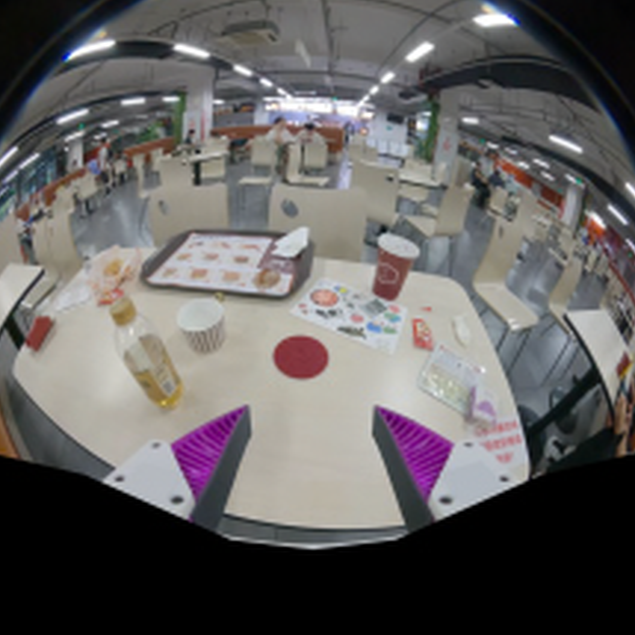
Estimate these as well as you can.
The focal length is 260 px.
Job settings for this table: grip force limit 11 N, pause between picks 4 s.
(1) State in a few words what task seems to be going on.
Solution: Probably clearing or tidying a restaurant table.
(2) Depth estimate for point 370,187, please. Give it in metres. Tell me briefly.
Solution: The z-distance from the camera to point 370,187 is 1.619 m.
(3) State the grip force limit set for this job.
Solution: The grip force limit is 11 N.
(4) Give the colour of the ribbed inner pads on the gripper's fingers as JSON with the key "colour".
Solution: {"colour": "purple"}
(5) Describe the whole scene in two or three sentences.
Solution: A two-jawed gripper reaches over a pale table in a large, brightly lit dining hall. On the table are a tray with a printed liner, paper cups, a bottle of yellowish liquid, a round red disc and various papers and wrappers. Rows of pale chairs and tables, with some people seated, fill the background.
